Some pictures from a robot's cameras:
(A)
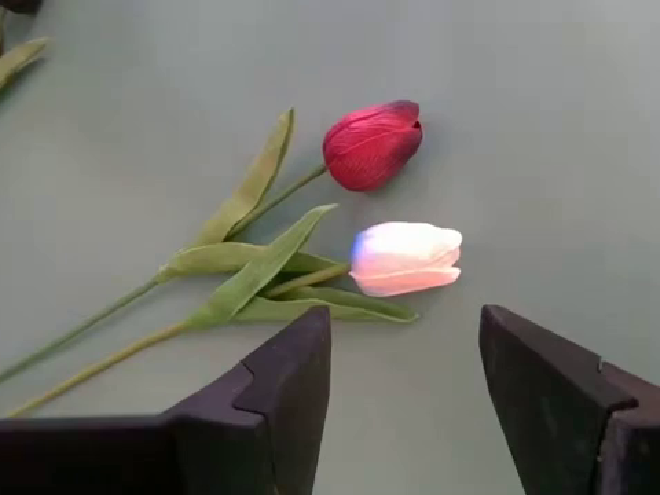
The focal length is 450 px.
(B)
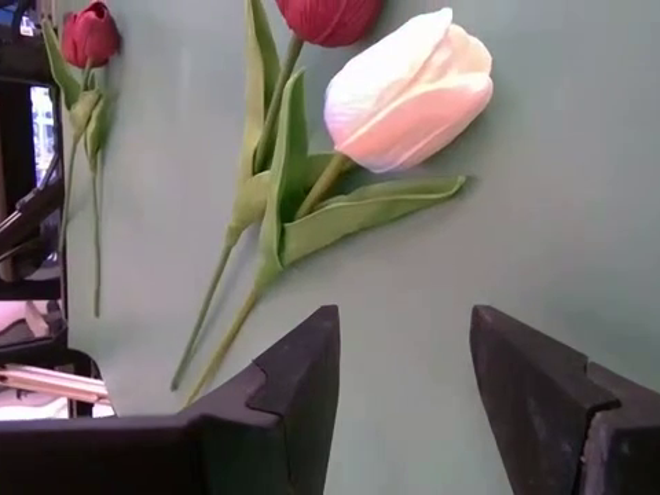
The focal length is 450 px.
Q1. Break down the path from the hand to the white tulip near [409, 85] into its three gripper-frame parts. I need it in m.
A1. 0.002m left, 0.054m up and 0.020m forward.

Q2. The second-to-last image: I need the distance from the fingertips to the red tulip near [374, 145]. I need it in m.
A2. Close to 0.103m.

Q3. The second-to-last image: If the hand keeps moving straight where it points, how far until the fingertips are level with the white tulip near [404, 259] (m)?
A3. Something like 0.071m.

